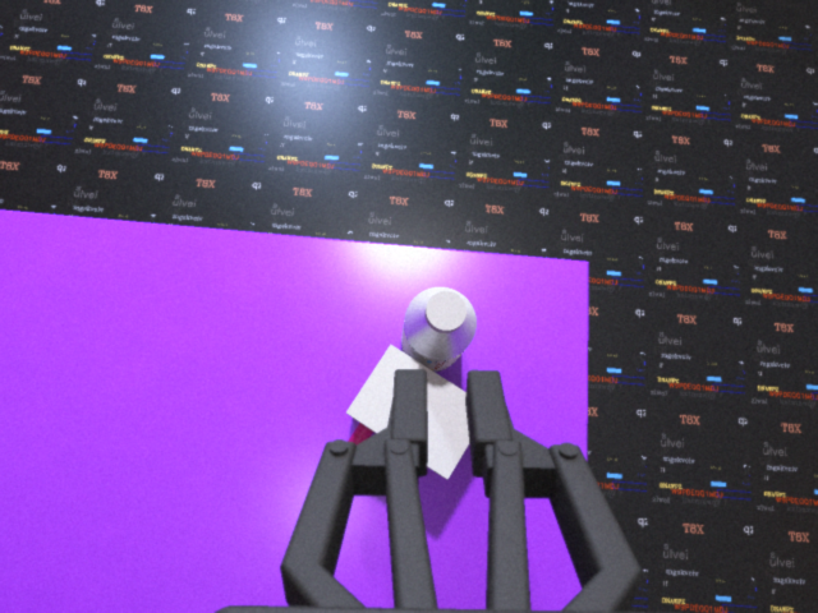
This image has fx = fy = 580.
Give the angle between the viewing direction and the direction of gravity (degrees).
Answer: 13 deg
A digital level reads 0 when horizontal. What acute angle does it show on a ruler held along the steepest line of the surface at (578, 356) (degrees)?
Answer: 0 deg
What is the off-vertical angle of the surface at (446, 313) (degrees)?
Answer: 90 deg
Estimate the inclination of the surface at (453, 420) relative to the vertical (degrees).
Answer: 90 deg
